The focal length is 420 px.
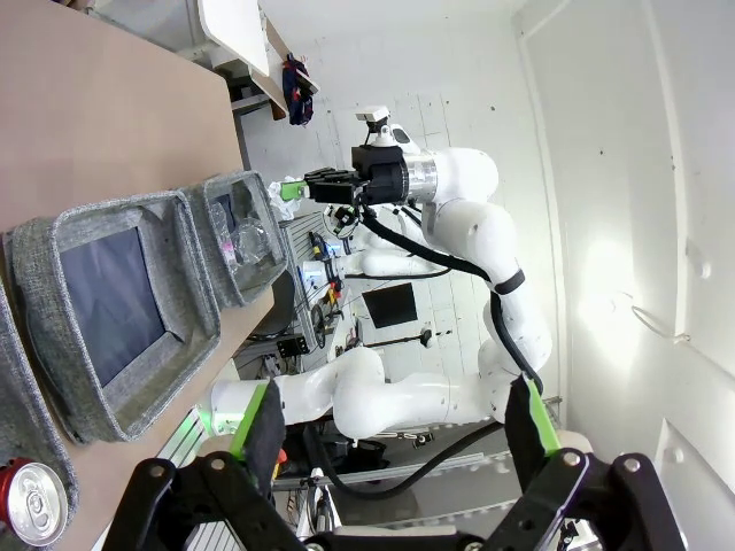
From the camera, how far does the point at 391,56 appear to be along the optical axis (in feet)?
10.042

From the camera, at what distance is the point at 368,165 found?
0.574 m

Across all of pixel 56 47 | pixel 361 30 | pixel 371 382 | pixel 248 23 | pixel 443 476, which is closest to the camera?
pixel 56 47

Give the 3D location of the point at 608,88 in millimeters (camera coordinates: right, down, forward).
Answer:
(1403, -1143, 1999)

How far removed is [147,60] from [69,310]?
506mm

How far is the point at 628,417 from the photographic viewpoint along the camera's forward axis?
2.397 m

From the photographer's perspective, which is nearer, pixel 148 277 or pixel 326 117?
pixel 148 277

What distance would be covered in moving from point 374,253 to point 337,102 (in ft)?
5.954

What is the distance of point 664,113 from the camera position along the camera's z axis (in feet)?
5.118

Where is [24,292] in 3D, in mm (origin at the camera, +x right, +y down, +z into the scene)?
(-301, 9, 274)

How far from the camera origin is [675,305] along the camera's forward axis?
1799 mm

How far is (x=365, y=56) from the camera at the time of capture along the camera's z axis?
3074 millimetres

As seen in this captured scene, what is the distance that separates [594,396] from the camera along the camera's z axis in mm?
2956

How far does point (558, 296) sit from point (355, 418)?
3.107 metres

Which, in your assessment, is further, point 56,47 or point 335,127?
point 335,127

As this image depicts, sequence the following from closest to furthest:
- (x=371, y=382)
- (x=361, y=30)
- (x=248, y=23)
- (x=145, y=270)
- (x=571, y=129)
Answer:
(x=145, y=270)
(x=371, y=382)
(x=248, y=23)
(x=571, y=129)
(x=361, y=30)

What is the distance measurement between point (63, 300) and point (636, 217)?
8.371ft

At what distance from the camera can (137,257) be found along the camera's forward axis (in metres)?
0.499

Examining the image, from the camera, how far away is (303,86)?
235.0 cm

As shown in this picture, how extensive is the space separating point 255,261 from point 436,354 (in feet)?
9.615

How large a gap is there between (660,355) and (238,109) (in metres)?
3.229

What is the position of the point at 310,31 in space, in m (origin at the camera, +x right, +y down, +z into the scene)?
(-0.484, -2.031, 2.937)

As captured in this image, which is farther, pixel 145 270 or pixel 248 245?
pixel 248 245
